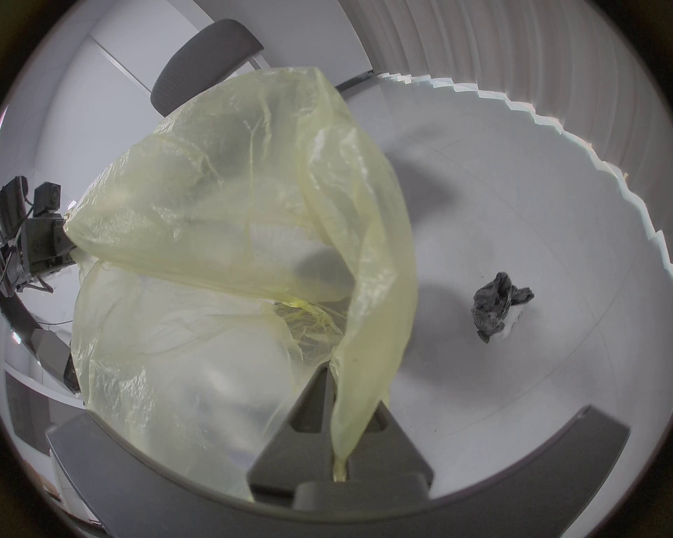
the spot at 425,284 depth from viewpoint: 43.9 centimetres.
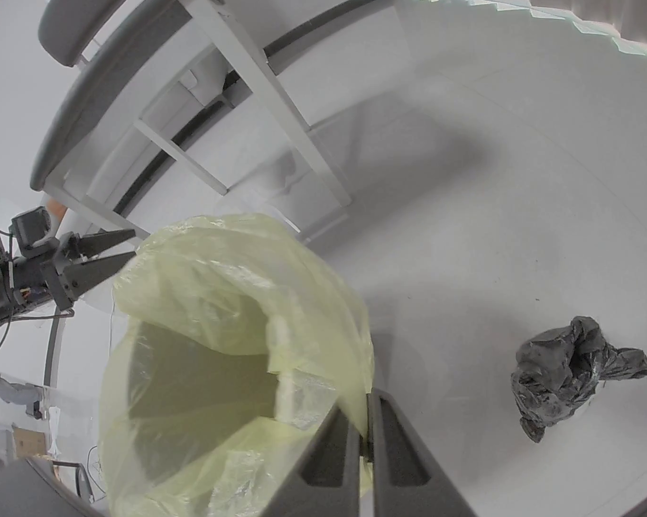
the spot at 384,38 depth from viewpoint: 83.8 centimetres.
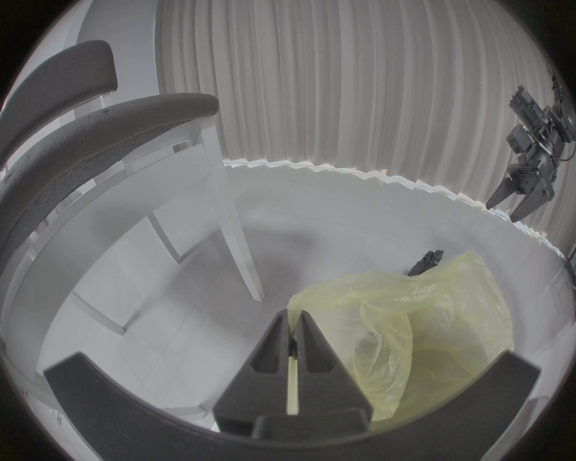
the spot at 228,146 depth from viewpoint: 133.3 centimetres.
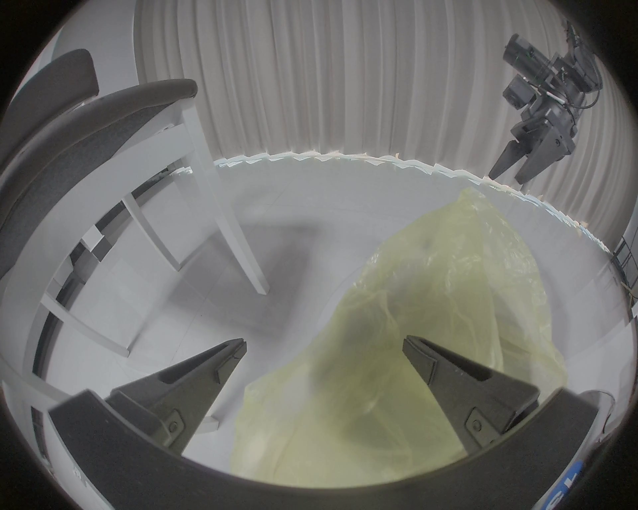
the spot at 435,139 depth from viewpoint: 84.3 centimetres.
